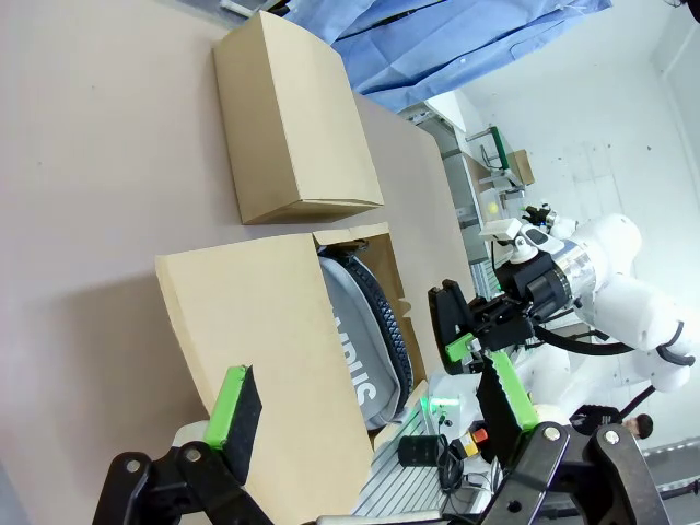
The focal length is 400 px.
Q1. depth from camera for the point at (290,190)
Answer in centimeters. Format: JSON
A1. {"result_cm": 38.2}

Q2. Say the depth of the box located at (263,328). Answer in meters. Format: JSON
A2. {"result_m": 0.283}

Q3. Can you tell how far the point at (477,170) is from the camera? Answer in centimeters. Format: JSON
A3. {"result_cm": 214.9}

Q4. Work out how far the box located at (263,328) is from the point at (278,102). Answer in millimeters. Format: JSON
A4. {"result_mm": 235}

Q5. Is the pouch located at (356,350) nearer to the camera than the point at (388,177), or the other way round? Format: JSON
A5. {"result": "pouch located at (356,350)"}

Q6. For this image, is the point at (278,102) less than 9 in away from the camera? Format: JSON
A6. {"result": false}

